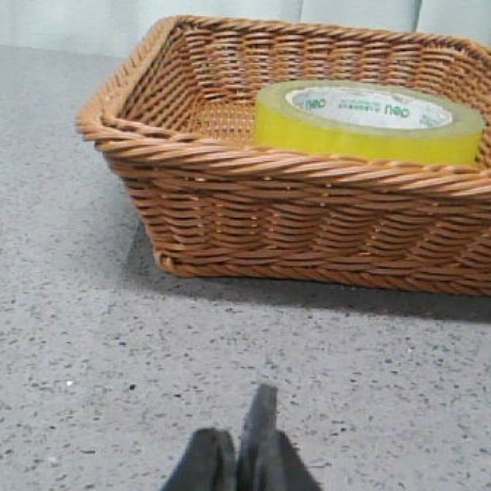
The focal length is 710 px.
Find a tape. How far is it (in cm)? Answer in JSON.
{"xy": [409, 135], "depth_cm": 30.9}
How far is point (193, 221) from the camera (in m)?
0.288
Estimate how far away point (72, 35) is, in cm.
71.3
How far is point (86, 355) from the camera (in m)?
0.255
